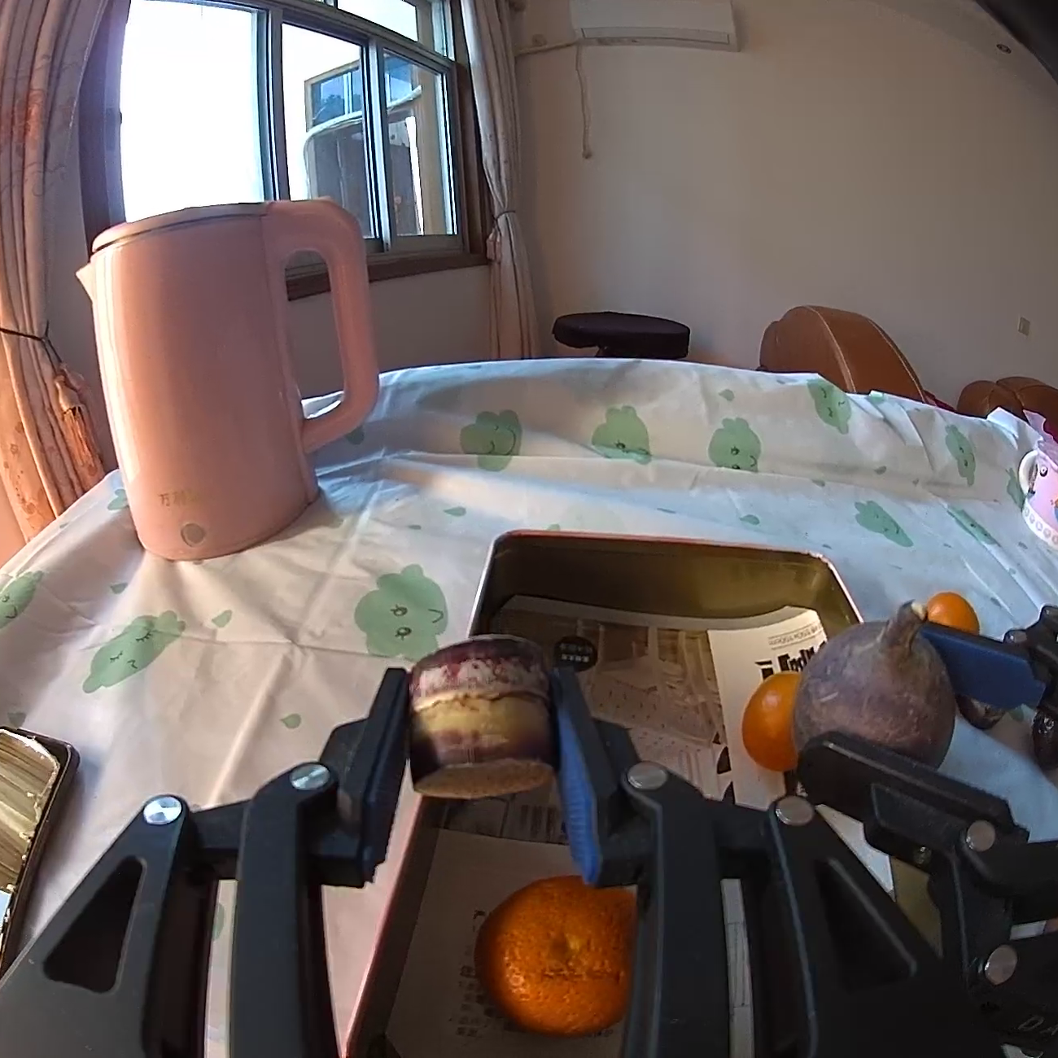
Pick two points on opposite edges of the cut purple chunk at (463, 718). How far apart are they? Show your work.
Physical span ~ 2.9 cm
Edges: (410, 723), (549, 712)
Span in pixels = sqrt((549 - 410)**2 + (723 - 712)**2) = 139 px
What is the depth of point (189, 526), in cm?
26.8
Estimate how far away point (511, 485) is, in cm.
31.4
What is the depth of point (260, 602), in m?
0.24
